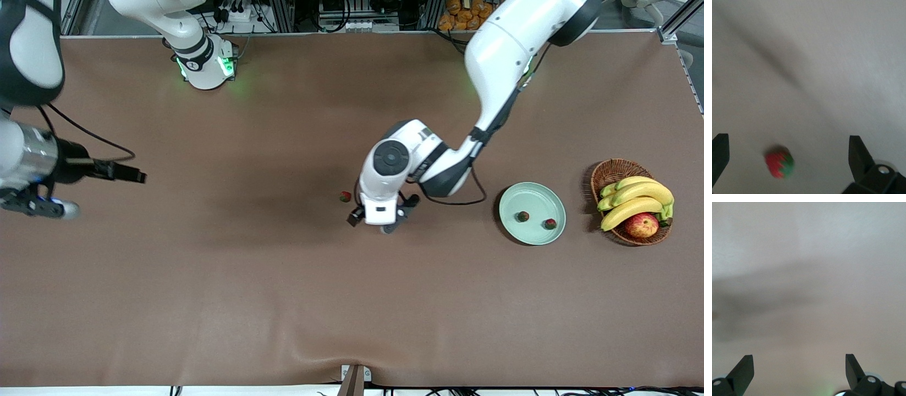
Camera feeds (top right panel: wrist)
Query: Width across the strawberry at pixel (x=779, y=162), please. Reply in plain English.
Result: About 1.3 in across.
Query: Find the distance between the strawberry at pixel (x=779, y=162) and the camera. Reply in plain English.
Result: The strawberry at pixel (x=779, y=162) sits about 10.1 in away.
